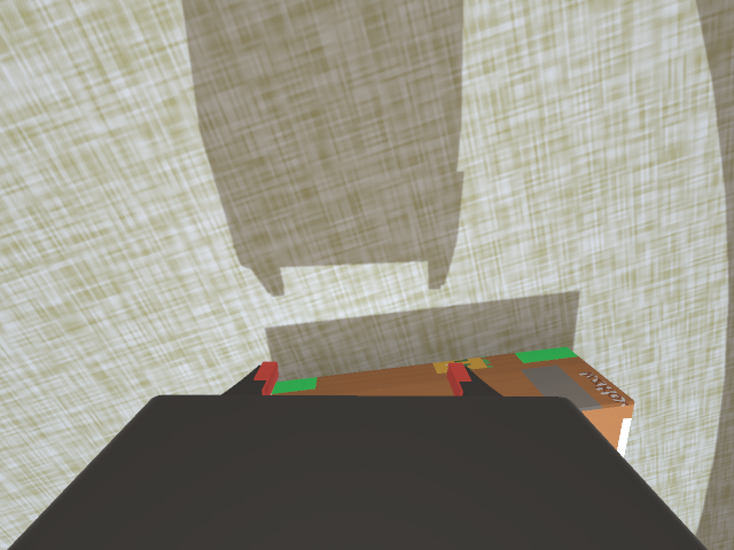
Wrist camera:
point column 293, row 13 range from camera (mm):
109
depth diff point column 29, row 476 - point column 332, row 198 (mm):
34
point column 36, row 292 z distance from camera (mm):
133
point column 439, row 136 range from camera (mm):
124
